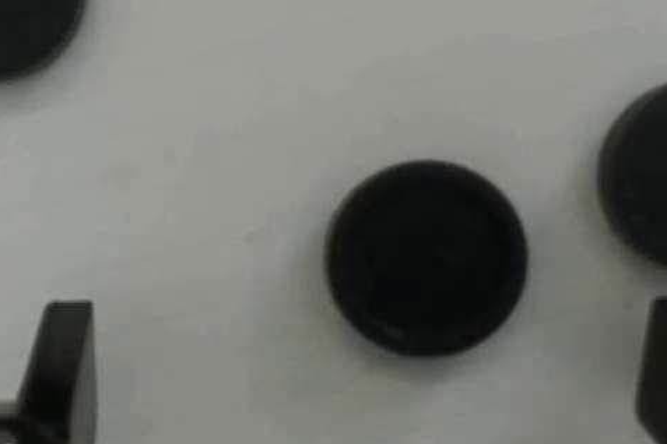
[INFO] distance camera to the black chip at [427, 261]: 16 cm
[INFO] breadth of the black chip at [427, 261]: 3 cm
